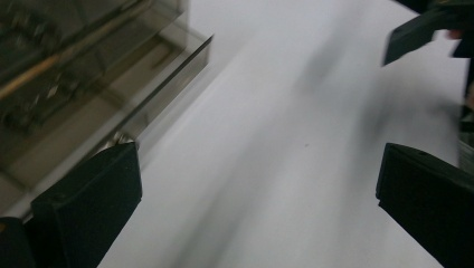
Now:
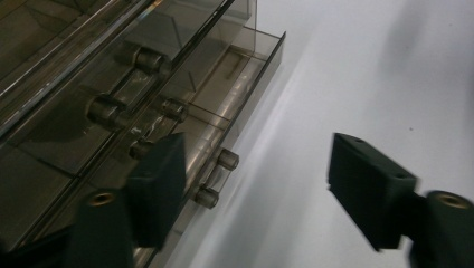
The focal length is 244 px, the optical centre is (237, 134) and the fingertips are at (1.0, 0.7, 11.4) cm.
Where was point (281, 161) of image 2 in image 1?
[184, 157]
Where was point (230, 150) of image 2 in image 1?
[136, 137]
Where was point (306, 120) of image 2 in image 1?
[219, 121]
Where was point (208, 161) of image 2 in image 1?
[105, 141]
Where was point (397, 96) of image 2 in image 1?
[303, 114]
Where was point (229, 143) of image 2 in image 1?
[135, 130]
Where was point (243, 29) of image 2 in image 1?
[172, 23]
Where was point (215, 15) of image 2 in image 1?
[136, 1]
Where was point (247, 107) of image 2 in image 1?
[159, 98]
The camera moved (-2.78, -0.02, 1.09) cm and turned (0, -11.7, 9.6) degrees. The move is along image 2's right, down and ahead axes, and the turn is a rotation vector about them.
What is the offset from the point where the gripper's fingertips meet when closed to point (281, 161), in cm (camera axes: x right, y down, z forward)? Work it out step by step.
In image 1: (184, 157)
Lens distortion: small
With the camera's turn undone = (184, 157) rotated by (0, 11.7, -9.6) degrees = (239, 161)
Shift in x = 239 - 281 = -42 px
Pixels from centre = 239 - 237 = 2 px
Depth = (focal length * move right - pixels from centre * move ahead) / shift = (244 * (-2.78) - 2 * 1.09) / (-42) = (-678.32 - 2.18) / (-42) = -680.5 / (-42) = 16.2 cm
Right of the camera = (x - centre x) * depth / focal length = (281 - 237) * 16.2 / 244 = 2.9 cm
Down from the camera = (y - centre y) * depth / focal length = (161 - 134) * 16.2 / 244 = 1.8 cm
Offset = (right, down, depth) - fingertips = (2.9, 1.8, 16.2) - (1.0, 0.7, 11.4) = (1.9, 1.1, 4.8) cm
Would the fingertips close on that exact spot? no
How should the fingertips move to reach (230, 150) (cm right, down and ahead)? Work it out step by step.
In image 1: (136, 137)
Lens distortion: small
With the camera's turn undone = (136, 137) rotated by (0, 11.7, -9.6) degrees = (192, 149)
Shift in x = 192 - 230 = -38 px
Pixels from centre = 192 - 237 = -45 px
Depth = (focal length * move right - pixels from centre * move ahead) / shift = (244 * (-2.78) - (-45) * 1.09) / (-38) = (-678.32 - (-49.05)) / (-38) = -629.27 / (-38) = 16.6 cm
Right of the camera = (x - centre x) * depth / focal length = (230 - 237) * 16.6 / 244 = -0.5 cm
Down from the camera = (y - centre y) * depth / focal length = (150 - 134) * 16.6 / 244 = 1.1 cm
Offset = (right, down, depth) - fingertips = (-0.5, 1.1, 16.6) - (1.0, 0.7, 11.4) = (-1.5, 0.4, 5.2) cm
Would the fingertips close on that exact spot? no
